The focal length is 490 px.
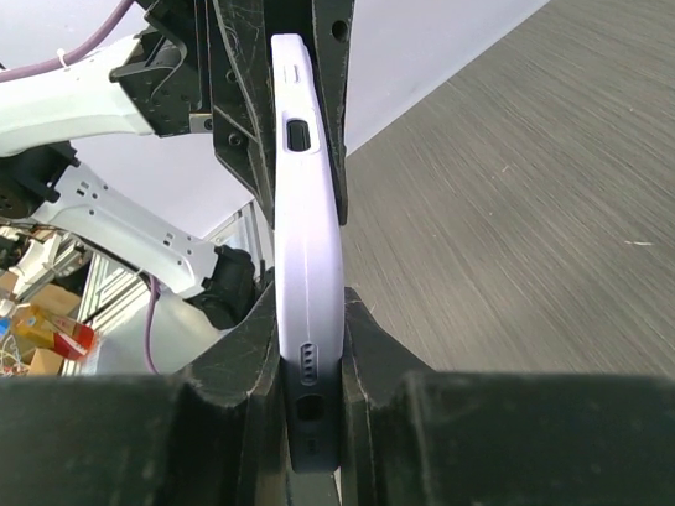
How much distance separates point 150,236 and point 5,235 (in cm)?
115.9

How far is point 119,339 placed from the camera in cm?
94.3

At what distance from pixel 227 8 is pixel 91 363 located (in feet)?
3.12

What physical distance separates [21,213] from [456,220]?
47.2 cm

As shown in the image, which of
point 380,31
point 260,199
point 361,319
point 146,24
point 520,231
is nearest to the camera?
point 361,319

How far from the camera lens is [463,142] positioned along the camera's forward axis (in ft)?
2.18

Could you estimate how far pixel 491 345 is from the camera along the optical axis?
1.598 ft

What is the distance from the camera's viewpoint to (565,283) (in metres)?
0.47

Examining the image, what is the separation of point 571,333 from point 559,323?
0.049ft

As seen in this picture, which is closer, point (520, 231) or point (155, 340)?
point (520, 231)

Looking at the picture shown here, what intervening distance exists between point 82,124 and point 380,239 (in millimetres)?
399

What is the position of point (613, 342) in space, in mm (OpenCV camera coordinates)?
(237, 76, 423)

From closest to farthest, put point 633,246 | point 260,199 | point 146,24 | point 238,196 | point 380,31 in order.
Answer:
point 260,199 < point 633,246 < point 146,24 < point 380,31 < point 238,196

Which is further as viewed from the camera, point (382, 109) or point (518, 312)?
point (382, 109)

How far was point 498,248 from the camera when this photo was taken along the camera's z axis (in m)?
0.54

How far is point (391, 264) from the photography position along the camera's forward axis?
624 mm

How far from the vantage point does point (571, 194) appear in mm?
523

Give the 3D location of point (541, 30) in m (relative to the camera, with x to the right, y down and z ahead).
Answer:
(0.296, -0.324, 0.696)

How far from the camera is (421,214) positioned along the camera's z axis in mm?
639

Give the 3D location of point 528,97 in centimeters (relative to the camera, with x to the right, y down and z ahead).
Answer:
(25.3, -20.7, 64.0)

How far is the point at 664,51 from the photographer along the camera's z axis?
1.812 feet

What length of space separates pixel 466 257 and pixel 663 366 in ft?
0.72

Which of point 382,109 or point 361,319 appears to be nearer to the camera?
point 361,319
